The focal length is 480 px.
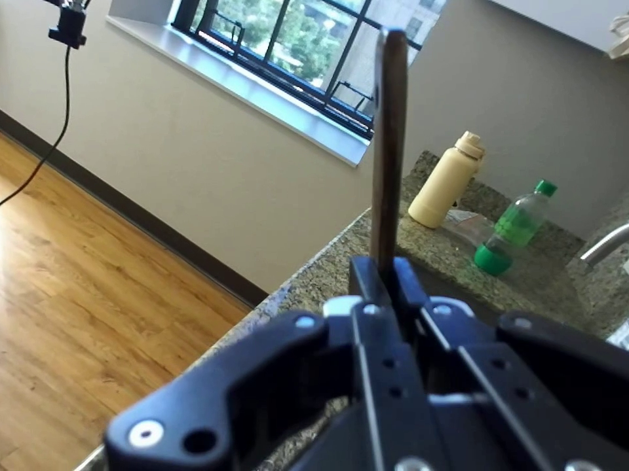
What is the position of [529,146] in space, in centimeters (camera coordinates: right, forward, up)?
(74.0, 169.9, 30.9)

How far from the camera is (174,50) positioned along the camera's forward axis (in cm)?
217.1

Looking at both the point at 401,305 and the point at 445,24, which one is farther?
the point at 445,24

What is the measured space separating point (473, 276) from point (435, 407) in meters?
1.176

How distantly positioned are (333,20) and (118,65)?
1110 mm

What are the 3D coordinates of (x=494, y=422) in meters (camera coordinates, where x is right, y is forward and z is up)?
(0.033, 0.089, -0.034)

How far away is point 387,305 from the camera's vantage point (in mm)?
137

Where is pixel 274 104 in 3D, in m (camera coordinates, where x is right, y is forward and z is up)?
(-0.180, 2.125, 0.580)

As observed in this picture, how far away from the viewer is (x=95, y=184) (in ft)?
7.963

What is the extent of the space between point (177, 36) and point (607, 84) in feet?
6.328

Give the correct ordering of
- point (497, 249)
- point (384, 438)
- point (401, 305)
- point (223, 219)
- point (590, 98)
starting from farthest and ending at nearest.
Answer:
point (223, 219) > point (590, 98) > point (497, 249) > point (401, 305) > point (384, 438)

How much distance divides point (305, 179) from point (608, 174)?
3.529ft

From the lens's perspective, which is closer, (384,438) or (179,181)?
(384,438)

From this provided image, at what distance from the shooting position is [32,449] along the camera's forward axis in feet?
4.181

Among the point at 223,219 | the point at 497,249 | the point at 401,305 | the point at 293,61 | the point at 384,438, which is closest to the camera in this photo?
the point at 384,438

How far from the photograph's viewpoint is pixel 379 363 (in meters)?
0.098

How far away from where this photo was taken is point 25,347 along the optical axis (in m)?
1.523

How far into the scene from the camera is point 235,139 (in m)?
2.073

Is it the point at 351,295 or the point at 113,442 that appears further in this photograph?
the point at 351,295

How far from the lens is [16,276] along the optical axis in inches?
69.04

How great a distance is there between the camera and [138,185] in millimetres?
2332

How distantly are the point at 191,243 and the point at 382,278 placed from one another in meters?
2.244

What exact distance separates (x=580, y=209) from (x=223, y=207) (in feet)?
4.655
